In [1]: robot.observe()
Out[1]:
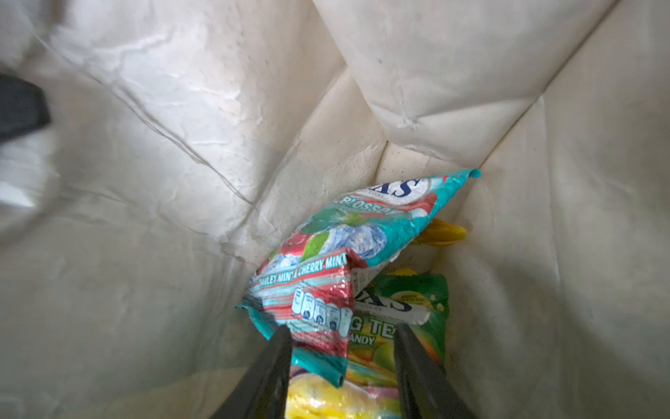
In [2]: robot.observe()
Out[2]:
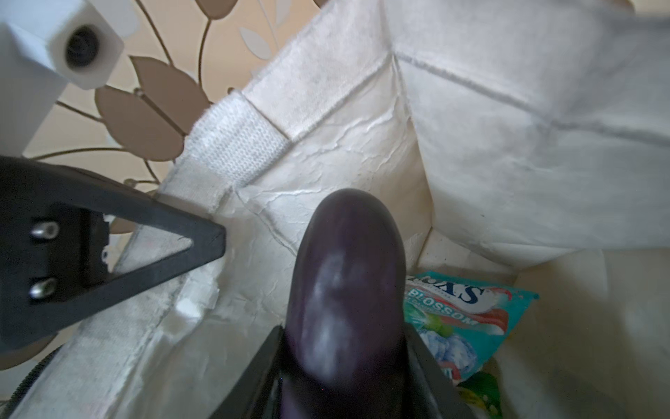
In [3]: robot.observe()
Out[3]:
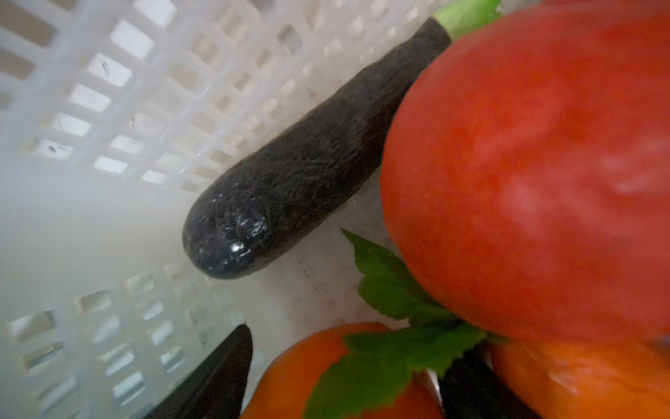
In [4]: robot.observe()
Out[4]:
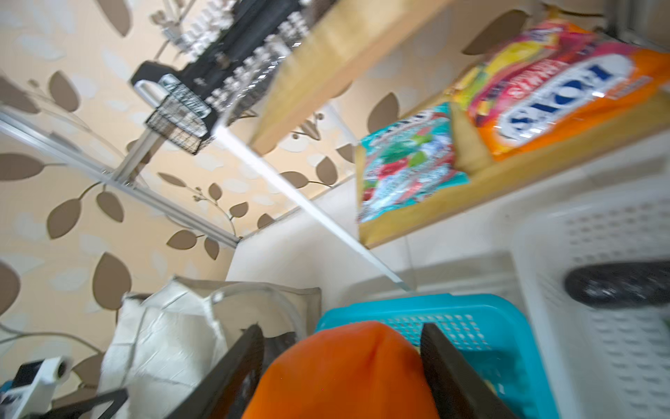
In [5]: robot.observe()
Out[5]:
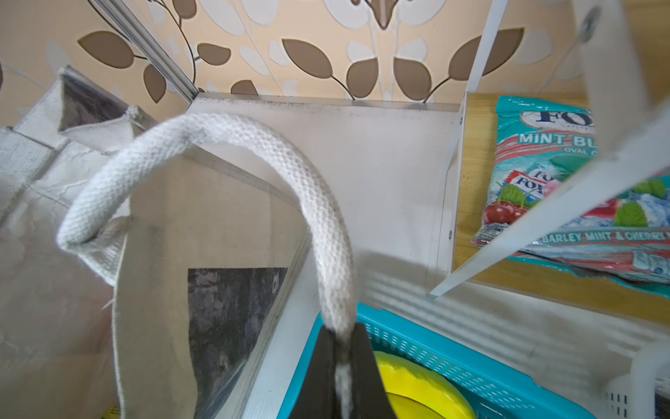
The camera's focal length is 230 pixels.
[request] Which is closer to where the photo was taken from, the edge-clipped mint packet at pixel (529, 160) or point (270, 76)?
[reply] The edge-clipped mint packet at pixel (529, 160).
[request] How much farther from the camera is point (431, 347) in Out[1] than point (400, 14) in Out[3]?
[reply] 5.8 cm.
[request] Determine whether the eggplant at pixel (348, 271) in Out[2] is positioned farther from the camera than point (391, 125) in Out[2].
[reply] No.
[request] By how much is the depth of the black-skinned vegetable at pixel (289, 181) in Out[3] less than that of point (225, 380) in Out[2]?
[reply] 4.8 cm.
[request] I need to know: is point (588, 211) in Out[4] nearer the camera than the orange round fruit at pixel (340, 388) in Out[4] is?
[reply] No.
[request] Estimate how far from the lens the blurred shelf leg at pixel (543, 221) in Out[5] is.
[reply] Around 7.9 cm.
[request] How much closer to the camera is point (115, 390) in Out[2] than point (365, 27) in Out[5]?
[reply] 31.4 cm.
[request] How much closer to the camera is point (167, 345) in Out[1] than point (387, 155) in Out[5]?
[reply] 31.6 cm.
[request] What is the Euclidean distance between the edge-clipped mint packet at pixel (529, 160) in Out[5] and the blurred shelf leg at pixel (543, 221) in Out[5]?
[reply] Around 14.8 cm.
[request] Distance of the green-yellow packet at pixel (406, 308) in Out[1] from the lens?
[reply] Around 16.3 cm.
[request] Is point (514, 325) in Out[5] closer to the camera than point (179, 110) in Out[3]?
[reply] No.
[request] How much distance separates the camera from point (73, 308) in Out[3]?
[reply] Around 7.8 cm.
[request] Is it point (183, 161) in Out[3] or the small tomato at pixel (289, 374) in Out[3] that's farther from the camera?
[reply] Point (183, 161) in Out[3].
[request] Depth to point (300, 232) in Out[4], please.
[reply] Around 70.2 cm.
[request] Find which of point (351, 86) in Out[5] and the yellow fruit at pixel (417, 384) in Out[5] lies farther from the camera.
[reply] Point (351, 86) in Out[5].
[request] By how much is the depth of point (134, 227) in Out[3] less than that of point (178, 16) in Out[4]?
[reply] 34.4 cm.
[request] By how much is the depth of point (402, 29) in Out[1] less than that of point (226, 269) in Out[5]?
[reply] 12.4 cm.
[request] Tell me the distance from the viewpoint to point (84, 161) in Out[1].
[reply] Around 10.8 cm.
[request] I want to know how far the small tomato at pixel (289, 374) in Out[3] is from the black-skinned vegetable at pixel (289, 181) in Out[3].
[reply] Around 5.8 cm.
